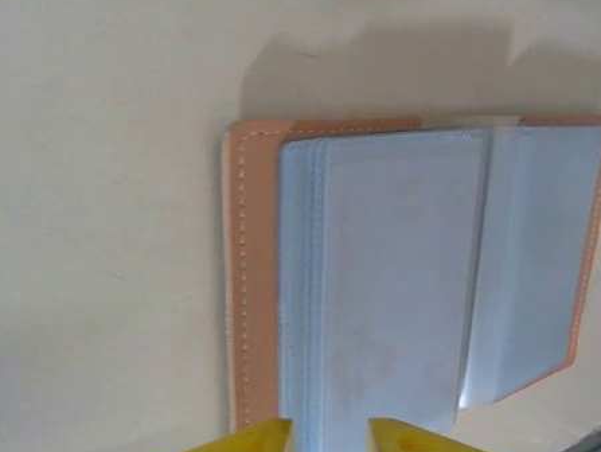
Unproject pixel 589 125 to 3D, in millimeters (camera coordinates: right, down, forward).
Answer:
(101, -35, 181)

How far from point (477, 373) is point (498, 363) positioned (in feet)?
0.033

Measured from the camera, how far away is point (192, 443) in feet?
0.422

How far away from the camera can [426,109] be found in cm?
14.7

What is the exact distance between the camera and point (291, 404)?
13.2 cm

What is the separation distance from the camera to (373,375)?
0.468 ft

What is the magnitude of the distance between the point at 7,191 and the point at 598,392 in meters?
0.273

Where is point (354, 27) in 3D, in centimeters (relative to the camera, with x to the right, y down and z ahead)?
(1.3, -4.7, 12.8)

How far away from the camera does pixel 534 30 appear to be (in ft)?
0.538

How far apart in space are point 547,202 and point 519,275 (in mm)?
26

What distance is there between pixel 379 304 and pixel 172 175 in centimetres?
6.3

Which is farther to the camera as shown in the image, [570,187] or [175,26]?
[570,187]

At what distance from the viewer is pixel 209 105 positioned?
0.112 meters

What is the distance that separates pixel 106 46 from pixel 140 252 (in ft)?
0.132

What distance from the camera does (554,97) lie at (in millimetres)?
178

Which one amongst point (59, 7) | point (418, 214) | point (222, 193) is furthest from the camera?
point (418, 214)

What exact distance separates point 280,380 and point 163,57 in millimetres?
78

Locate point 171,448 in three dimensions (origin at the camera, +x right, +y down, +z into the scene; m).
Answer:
(-0.031, 0.053, 0.126)

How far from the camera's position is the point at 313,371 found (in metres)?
0.132

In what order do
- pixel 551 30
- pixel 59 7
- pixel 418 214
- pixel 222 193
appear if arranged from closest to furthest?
pixel 59 7 < pixel 222 193 < pixel 418 214 < pixel 551 30

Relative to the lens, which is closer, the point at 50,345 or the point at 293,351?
the point at 50,345

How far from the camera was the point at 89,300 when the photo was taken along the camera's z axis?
10.7cm

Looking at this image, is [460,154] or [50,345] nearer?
[50,345]
